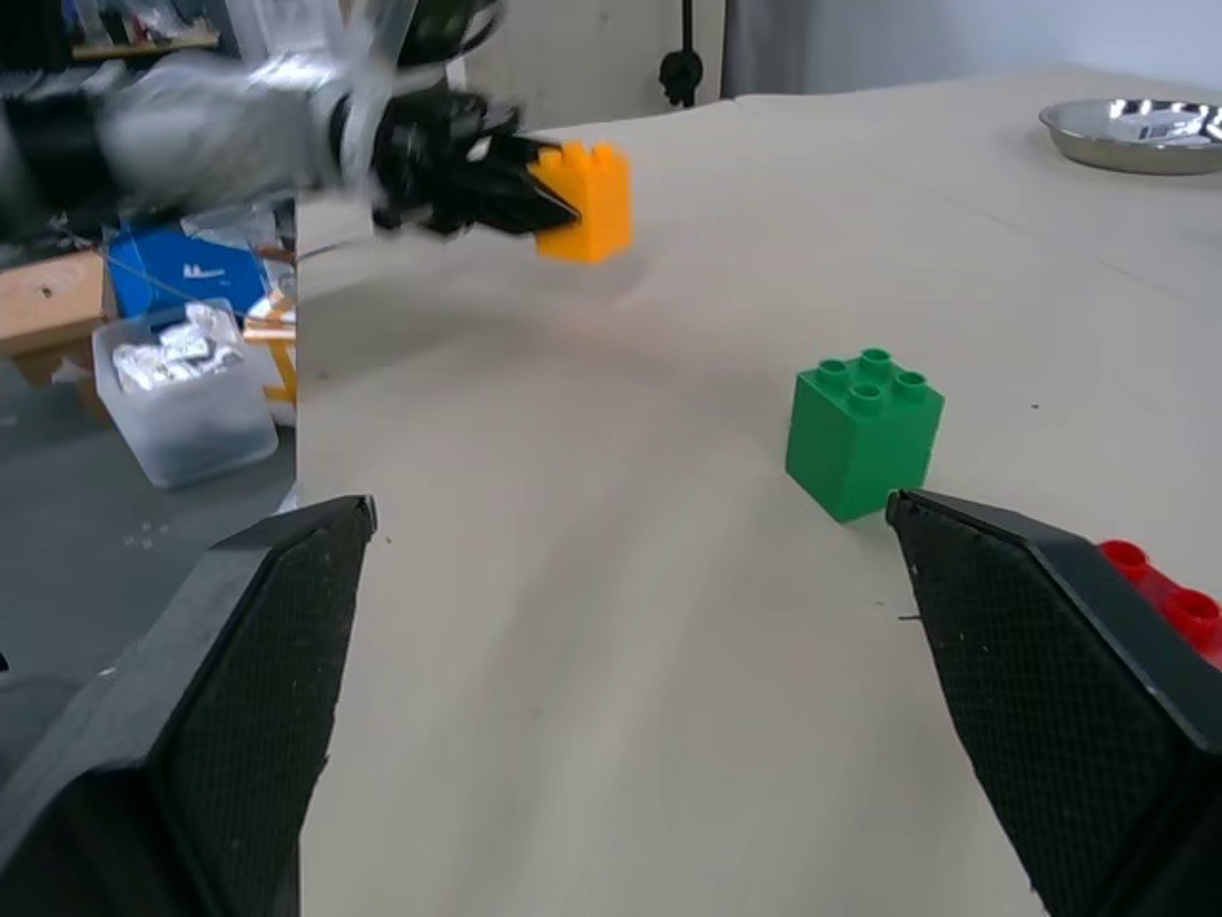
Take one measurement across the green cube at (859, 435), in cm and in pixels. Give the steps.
True span ~ 4.3 cm
Endpoints: (790, 418), (931, 453)
Span in pixels = sqrt((931 - 790)**2 + (453 - 418)**2) = 145 px
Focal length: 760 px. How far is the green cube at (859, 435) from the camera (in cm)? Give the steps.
Distance from the camera = focal length * true span / span in pixels = 760 * 4.3 / 145 = 22.5 cm
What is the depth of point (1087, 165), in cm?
51.8
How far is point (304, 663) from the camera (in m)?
0.078
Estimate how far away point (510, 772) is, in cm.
16.9
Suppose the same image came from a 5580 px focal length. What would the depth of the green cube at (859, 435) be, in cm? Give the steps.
Distance from the camera = focal length * true span / span in pixels = 5580 * 4.3 / 145 = 165.5 cm
